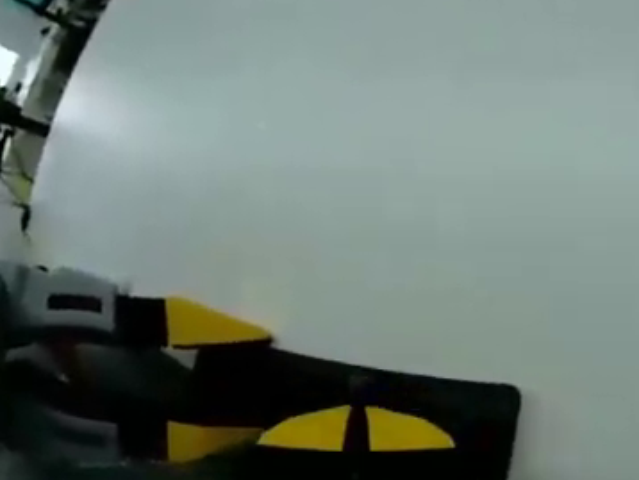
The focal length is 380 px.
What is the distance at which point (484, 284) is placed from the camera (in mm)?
129

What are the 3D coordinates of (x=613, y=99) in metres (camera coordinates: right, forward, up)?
(0.114, 0.108, 0.055)

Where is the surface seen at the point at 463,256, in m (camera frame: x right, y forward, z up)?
(0.054, 0.136, -0.006)

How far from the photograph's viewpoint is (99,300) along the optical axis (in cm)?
14.3

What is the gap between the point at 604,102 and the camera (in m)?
0.110

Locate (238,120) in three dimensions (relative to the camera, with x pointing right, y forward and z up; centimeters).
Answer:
(-5.2, 22.6, 7.5)

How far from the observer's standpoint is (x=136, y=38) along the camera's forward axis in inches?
15.65

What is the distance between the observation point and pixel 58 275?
5.44 inches

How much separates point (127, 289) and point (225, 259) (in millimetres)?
116

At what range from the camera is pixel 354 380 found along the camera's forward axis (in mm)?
137

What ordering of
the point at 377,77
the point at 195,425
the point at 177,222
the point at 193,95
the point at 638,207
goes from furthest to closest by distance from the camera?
the point at 193,95 > the point at 177,222 > the point at 377,77 > the point at 195,425 > the point at 638,207

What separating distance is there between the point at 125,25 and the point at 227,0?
30.2 centimetres

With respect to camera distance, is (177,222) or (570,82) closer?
(570,82)

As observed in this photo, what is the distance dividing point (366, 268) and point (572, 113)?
0.352 feet

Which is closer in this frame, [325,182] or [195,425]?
[195,425]

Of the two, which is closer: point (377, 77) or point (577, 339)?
point (577, 339)

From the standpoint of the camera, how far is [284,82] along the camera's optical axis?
0.209 metres

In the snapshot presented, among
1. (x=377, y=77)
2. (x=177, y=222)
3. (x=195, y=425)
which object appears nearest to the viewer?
(x=195, y=425)

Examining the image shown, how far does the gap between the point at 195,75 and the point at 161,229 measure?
12.6cm

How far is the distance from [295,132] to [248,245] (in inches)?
2.54

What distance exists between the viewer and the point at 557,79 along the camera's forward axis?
122mm

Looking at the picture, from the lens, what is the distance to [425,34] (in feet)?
0.529

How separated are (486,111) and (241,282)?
14.5 cm
